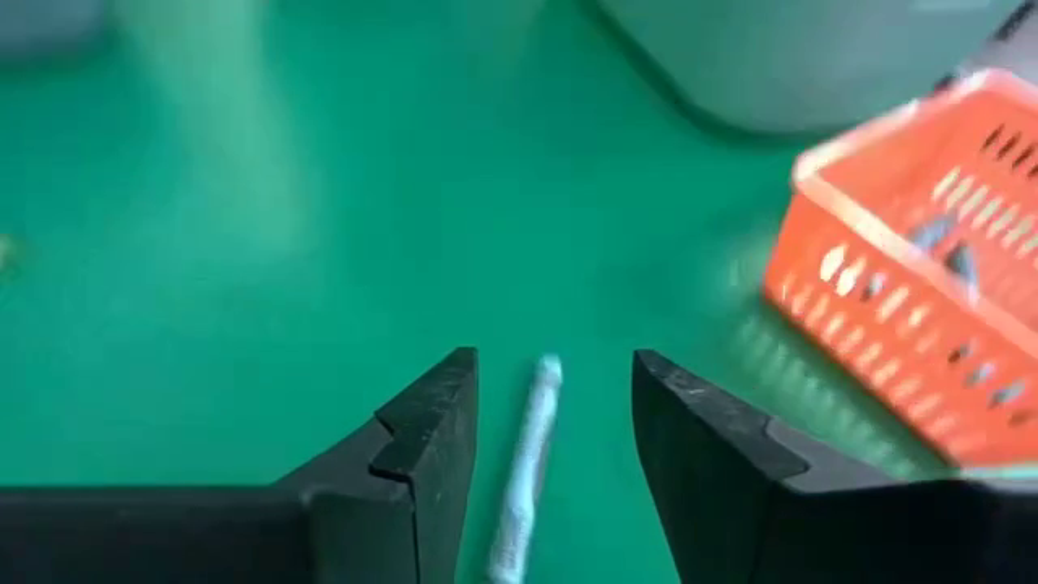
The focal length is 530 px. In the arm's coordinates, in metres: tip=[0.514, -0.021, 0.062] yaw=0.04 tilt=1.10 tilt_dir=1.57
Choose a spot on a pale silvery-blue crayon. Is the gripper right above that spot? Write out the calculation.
Pale silvery-blue crayon: at (527, 471)
Spot straight below the gripper: (539, 479)
Error right in the picture ≈ -0.004 m
Error up in the picture ≈ 0.002 m
Picture right, in the arm's axes = (cos(yaw), sin(yaw)) = (cos(0.04), sin(0.04)) = (0.999, 0.040)
Picture up, in the arm's axes = (-sin(yaw), cos(yaw)) = (-0.040, 0.999)
Move = error right × picture right + error up × picture up = -0.004 × (0.999, 0.040) + 0.002 × (-0.040, 0.999) = (-0.004, 0.002) m
Target = tip + move = (0.514, -0.021) + (-0.004, 0.002) = (0.510, -0.019) m
Length of the move = √((-0.004)² + 0.002²) = 0.004 m
Lined up (within 0.02 m)? 0.004 < 0.02, so yes
